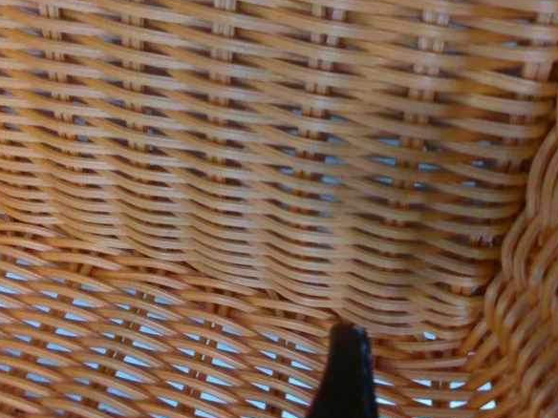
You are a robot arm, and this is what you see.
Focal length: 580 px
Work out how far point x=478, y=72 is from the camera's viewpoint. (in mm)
144 millimeters
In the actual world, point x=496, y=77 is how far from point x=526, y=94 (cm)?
0.9 centimeters
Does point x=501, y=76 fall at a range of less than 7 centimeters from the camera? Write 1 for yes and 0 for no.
0
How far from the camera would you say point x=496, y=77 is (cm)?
14.3 centimeters
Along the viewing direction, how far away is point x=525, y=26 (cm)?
13.5 centimeters
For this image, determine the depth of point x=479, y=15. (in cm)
13.7 centimeters
